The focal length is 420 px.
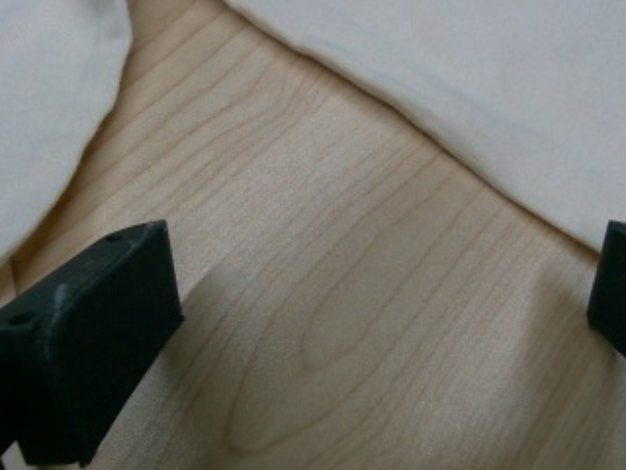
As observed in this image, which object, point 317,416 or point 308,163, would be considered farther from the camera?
point 308,163

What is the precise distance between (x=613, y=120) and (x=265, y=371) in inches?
4.46

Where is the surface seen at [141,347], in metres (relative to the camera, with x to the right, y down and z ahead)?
(-0.029, 0.019, 0.075)

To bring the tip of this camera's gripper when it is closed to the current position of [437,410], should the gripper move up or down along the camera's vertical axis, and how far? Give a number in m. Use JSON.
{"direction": "down", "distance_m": 0.030}

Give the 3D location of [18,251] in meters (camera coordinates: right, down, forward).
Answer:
(-0.072, 0.004, 0.109)

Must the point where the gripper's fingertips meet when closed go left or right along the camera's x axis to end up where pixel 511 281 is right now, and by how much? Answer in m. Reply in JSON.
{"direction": "right", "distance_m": 0.027}

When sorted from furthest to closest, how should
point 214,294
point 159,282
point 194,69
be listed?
1. point 194,69
2. point 214,294
3. point 159,282

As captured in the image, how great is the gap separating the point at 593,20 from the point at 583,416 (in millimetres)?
118

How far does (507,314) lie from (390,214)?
0.04 meters

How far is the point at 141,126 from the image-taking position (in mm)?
122

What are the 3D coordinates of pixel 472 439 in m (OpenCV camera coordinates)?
(0.032, 0.041, 0.083)

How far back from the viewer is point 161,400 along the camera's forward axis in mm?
92

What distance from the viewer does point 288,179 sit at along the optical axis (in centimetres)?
11.1

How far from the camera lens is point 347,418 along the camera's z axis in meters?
0.09

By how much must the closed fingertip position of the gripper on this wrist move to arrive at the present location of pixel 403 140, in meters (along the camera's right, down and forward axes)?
(0.005, -0.032, 0.002)

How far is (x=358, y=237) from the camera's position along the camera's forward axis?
0.10m

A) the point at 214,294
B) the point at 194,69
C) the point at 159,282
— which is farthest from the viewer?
the point at 194,69

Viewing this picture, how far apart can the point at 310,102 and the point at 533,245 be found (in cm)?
7.1

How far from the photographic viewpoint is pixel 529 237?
0.10 m

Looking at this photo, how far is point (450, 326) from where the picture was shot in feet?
0.30

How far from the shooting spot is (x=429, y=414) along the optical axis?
0.09m

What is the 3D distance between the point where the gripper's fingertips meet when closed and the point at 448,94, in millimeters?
50

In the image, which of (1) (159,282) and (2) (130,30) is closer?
(1) (159,282)

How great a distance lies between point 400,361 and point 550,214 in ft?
0.17

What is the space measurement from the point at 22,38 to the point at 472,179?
0.472 feet

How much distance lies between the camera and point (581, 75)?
4.63 inches
